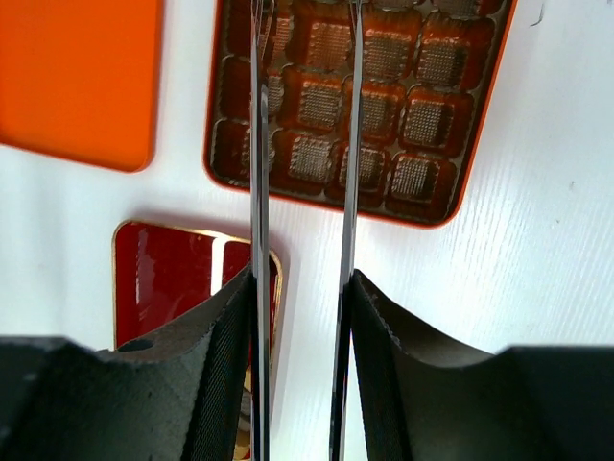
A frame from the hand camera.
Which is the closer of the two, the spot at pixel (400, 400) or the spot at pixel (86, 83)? the spot at pixel (400, 400)
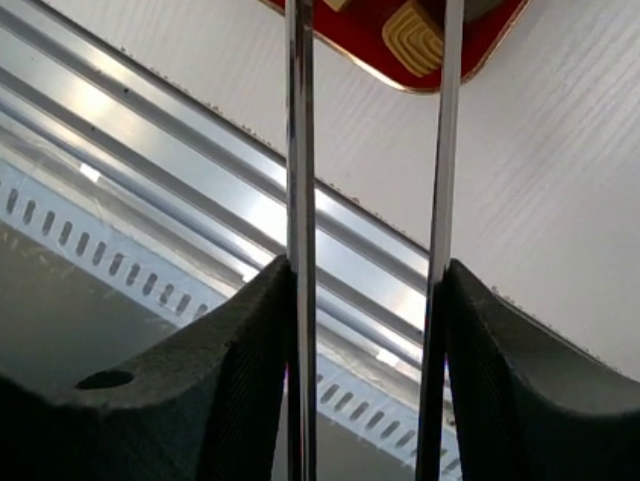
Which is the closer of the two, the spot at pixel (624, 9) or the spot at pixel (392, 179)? the spot at pixel (624, 9)
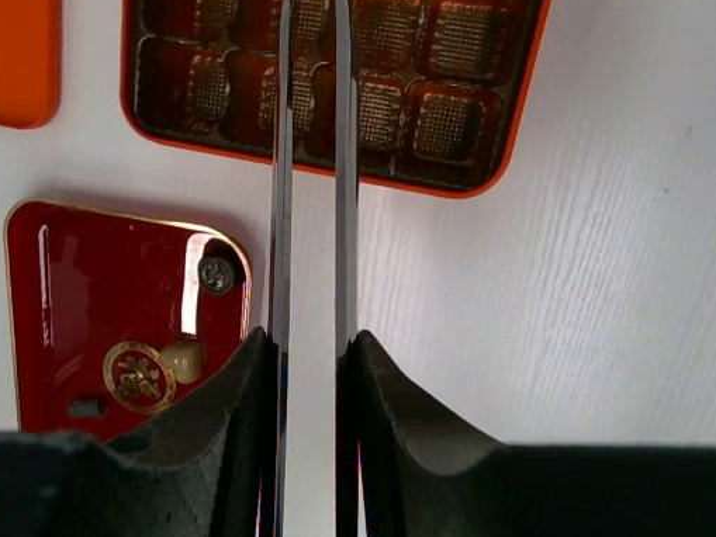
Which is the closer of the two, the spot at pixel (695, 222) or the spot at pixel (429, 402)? the spot at pixel (429, 402)
